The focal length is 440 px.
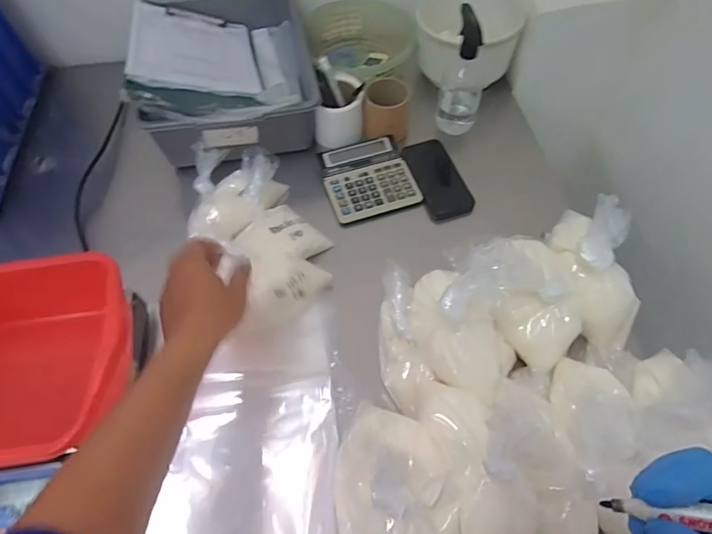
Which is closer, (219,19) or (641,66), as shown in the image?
(641,66)

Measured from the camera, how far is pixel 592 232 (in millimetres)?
539

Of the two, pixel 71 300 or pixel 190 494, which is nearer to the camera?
pixel 190 494

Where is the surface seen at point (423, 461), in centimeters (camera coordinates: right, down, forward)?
(6.9, 20.2, 45.4)

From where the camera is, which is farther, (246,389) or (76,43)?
(76,43)

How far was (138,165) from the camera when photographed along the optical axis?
883 millimetres

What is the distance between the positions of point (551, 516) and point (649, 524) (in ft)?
0.634

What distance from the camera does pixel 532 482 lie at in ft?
1.473

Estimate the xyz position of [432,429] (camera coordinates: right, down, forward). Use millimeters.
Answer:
(82, 173, 468)

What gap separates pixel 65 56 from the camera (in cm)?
106.2

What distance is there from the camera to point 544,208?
0.914 meters

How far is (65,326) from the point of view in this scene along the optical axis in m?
0.638

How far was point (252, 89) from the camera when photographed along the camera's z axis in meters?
0.826

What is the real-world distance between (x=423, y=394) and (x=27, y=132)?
3.081 feet

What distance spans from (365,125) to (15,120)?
0.701m

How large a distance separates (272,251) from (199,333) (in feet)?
0.776

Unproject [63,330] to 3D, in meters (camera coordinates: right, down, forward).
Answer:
(-0.425, 0.091, 0.635)

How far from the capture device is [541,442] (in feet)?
1.500

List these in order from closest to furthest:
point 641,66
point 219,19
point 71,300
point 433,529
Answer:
point 433,529
point 71,300
point 641,66
point 219,19

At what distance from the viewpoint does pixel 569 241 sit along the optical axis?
1.902 ft

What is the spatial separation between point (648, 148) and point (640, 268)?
0.239 meters

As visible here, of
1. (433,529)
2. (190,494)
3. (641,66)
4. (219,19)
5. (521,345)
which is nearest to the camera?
(433,529)

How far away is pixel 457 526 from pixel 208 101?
71.0 centimetres
